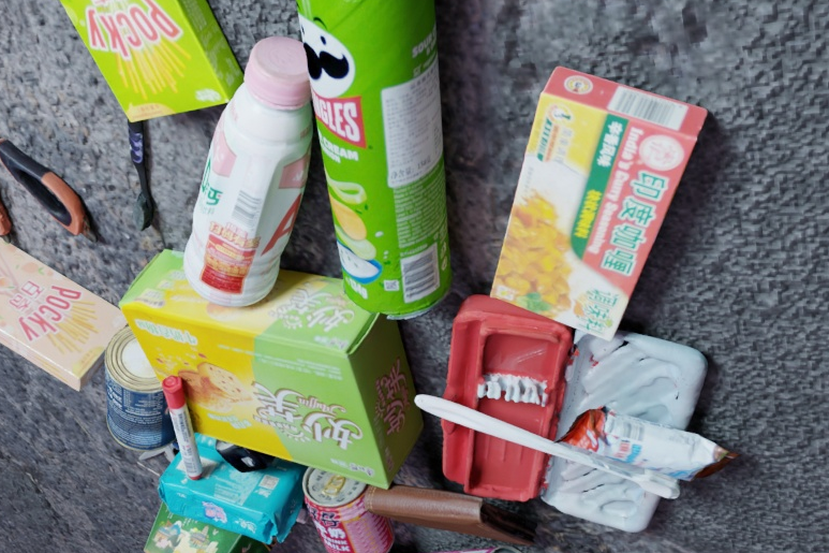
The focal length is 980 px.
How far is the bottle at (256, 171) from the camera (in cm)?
62.7
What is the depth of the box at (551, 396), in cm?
67.2
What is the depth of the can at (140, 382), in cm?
90.2
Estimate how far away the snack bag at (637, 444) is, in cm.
61.6
